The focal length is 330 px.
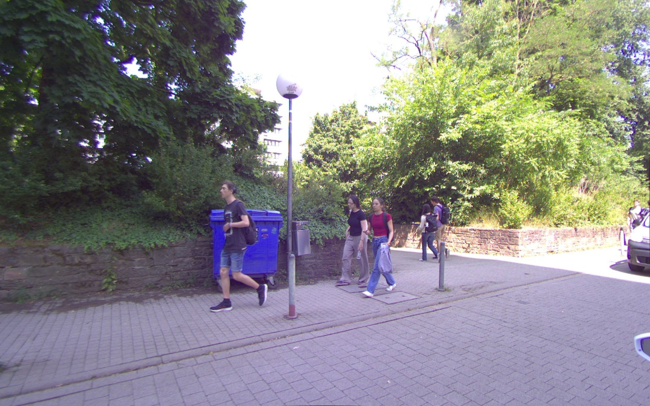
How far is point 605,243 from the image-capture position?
13.9m

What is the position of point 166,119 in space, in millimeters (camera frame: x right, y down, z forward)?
(-3744, -1912, 7734)

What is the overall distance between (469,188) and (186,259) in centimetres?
1071

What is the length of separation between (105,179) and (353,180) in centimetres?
1160

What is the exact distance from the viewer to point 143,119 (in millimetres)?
6018

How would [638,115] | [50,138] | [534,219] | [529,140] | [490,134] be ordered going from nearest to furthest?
1. [50,138]
2. [529,140]
3. [534,219]
4. [490,134]
5. [638,115]

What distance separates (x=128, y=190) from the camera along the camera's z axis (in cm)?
700

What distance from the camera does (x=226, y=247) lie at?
4.89 metres

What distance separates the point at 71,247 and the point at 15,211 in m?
0.98

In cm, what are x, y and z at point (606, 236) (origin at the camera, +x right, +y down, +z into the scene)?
(1174, 126, 1403)

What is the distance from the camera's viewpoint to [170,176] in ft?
19.3

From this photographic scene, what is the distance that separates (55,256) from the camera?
528cm

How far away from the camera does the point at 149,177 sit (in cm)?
614

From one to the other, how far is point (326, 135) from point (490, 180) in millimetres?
9795

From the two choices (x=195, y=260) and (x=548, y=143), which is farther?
(x=548, y=143)

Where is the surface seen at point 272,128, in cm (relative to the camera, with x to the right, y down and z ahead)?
(-172, -230, 1038)

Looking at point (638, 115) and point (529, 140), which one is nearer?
point (529, 140)

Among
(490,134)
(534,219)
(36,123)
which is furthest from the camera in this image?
(490,134)

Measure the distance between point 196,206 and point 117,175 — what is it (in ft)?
5.20

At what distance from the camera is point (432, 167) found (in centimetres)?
1249

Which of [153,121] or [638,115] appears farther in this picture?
[638,115]

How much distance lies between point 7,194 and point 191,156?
109 inches

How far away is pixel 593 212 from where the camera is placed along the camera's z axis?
551 inches
